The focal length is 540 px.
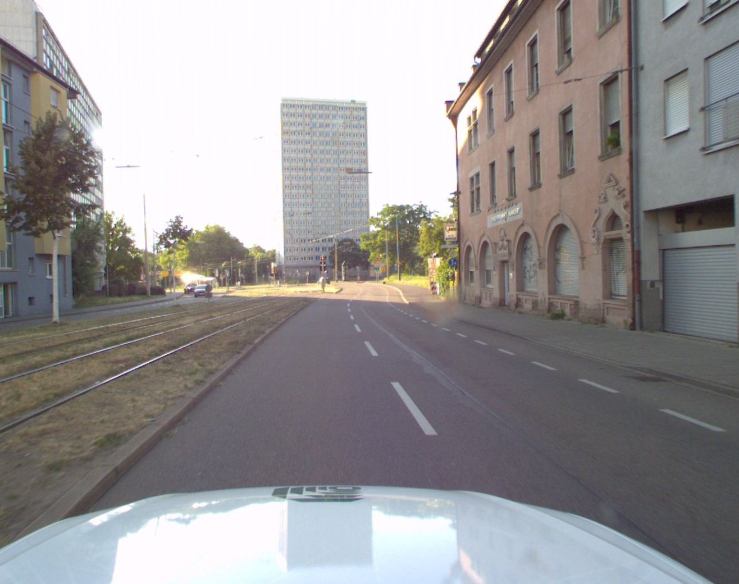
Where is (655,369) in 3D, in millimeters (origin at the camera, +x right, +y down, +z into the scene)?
(4630, 1254, 9603)

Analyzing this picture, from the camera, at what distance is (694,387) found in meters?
8.52

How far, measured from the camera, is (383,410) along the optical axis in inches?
264

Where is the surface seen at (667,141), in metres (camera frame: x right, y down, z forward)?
(6.91, -3.52, 13.63)

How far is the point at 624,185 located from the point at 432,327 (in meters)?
7.53

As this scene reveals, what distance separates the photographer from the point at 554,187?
20.2 metres

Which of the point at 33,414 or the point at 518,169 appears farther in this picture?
the point at 518,169

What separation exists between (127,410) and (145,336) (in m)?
8.58

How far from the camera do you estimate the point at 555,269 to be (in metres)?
21.1

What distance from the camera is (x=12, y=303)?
98.1ft

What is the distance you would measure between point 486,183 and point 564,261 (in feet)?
31.9

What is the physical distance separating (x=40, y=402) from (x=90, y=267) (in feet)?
134

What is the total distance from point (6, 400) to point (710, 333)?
13.8 meters

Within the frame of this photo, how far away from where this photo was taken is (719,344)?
1231cm

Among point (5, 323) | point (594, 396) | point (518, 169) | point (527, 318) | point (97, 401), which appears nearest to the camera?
point (97, 401)

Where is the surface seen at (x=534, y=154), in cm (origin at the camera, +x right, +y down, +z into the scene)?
(642, -544, 2245)

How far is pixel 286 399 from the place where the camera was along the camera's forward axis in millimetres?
7267

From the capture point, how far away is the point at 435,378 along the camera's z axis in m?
9.06

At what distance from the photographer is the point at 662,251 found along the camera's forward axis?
47.9 feet

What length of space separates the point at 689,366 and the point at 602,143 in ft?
29.3

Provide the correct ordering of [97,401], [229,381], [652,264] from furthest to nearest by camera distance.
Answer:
[652,264] → [229,381] → [97,401]

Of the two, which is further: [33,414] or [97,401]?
[97,401]

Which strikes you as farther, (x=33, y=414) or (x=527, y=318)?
(x=527, y=318)
